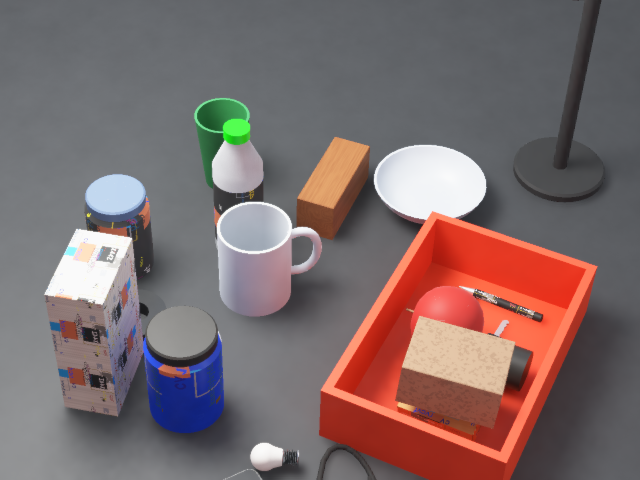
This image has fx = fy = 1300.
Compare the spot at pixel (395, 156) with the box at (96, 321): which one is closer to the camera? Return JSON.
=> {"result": "box at (96, 321)"}
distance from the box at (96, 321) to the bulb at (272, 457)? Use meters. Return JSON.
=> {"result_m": 0.23}
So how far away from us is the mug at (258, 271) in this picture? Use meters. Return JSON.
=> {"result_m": 1.44}
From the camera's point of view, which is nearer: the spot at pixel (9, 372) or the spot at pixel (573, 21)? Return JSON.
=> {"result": "spot at pixel (9, 372)"}
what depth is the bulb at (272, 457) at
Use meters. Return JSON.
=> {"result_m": 1.32}
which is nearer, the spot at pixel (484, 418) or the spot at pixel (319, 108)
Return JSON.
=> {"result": "spot at pixel (484, 418)"}
